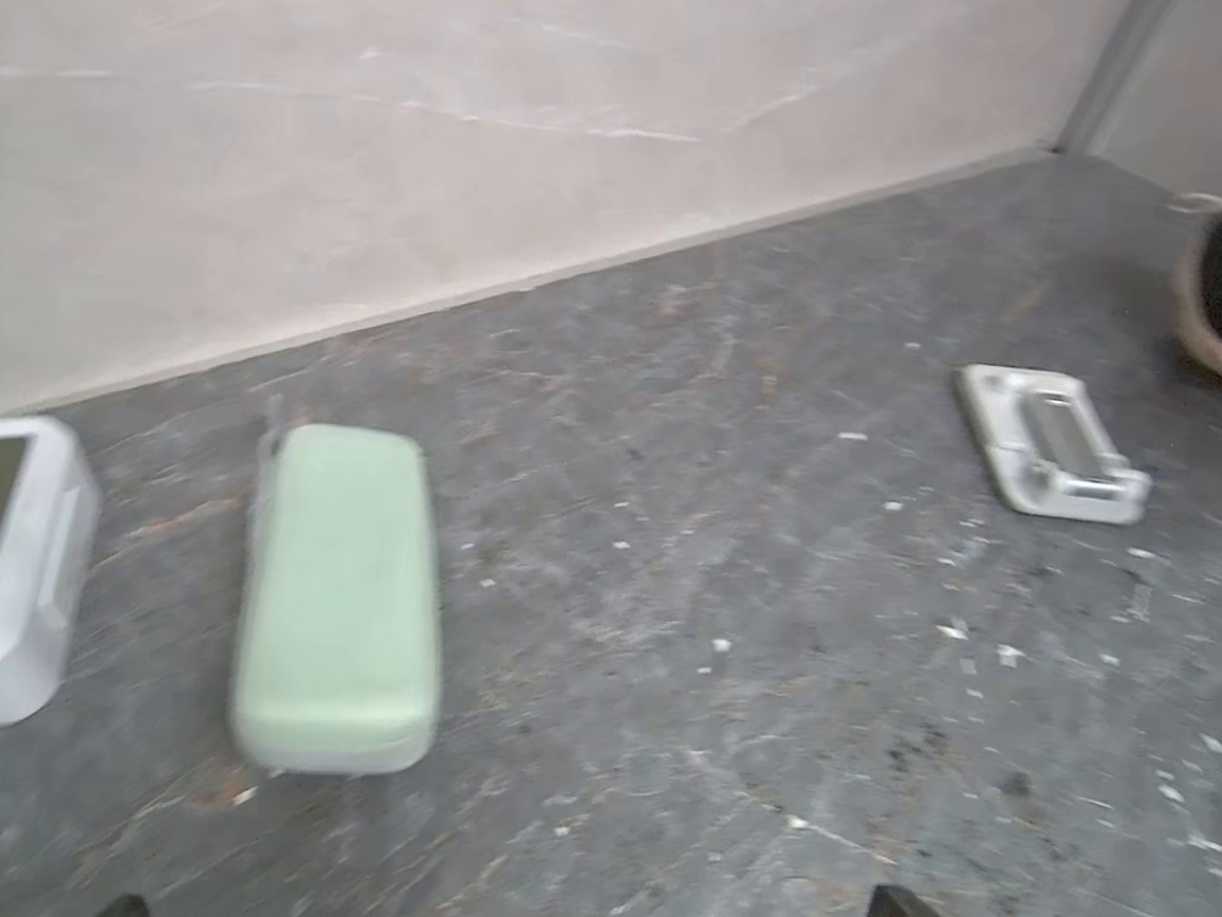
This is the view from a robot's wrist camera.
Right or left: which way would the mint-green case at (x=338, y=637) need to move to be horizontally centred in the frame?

right

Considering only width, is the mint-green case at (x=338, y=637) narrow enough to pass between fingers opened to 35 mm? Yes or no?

no

